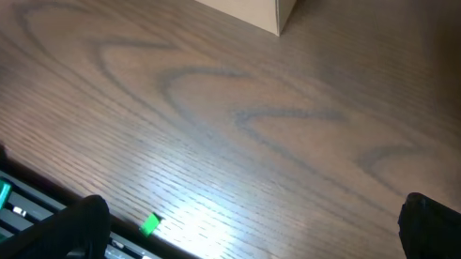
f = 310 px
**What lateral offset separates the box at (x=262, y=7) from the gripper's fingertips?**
0.4 inches right

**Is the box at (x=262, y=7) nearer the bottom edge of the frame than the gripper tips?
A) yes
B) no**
B)

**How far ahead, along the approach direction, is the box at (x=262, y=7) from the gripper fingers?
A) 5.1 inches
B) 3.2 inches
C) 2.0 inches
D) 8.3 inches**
D)

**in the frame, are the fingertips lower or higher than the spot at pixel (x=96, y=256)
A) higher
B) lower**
A)

